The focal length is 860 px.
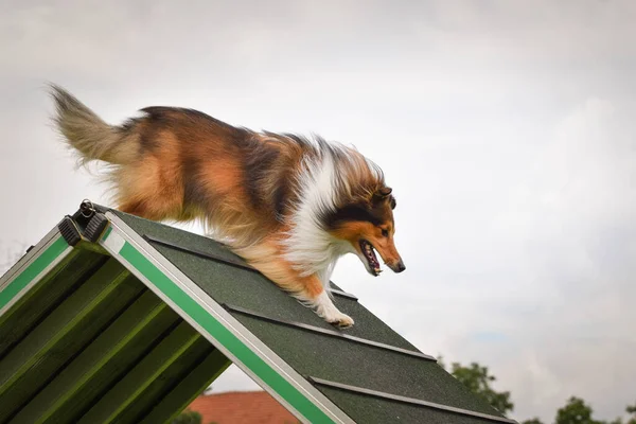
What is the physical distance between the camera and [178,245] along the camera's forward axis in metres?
4.15

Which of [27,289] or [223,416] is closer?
[27,289]

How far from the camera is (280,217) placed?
4988 millimetres

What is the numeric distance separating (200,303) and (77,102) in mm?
2325

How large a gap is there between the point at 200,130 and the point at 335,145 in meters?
0.83

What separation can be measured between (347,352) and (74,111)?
2.33 meters

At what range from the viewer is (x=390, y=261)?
487cm

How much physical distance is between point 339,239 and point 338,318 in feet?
1.52

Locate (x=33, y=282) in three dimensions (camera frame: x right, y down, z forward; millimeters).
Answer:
(-1306, 323, 3939)

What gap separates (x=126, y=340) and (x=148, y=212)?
0.88 meters

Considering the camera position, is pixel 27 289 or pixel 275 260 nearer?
pixel 27 289

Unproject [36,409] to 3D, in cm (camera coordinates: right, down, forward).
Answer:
(-149, 105, 456)

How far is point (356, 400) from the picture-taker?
12.4 ft

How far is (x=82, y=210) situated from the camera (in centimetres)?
389

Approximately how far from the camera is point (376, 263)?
4941 mm

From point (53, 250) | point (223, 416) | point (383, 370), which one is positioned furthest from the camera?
point (223, 416)

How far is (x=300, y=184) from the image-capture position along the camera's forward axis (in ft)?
16.3

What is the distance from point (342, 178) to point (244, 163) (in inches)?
23.7

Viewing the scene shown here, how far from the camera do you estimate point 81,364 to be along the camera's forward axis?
14.9 ft

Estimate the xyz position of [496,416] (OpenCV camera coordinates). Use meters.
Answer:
(1.11, 1.27, 5.33)

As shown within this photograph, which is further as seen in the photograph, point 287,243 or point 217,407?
point 217,407

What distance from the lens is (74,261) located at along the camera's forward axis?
4039 mm

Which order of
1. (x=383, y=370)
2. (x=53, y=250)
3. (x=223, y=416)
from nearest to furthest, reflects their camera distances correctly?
(x=53, y=250)
(x=383, y=370)
(x=223, y=416)
